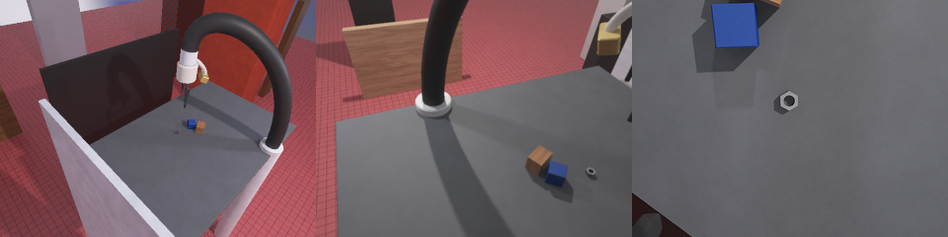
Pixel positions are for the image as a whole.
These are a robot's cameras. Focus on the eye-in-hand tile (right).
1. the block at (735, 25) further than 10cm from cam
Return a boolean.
True
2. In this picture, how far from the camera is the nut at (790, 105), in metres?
0.267m.
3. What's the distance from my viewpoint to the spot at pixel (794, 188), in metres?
0.299m.
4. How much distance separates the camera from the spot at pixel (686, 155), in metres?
0.285m.
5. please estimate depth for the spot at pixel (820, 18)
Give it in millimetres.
252mm.
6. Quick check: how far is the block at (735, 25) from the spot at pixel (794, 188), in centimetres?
17.1cm.
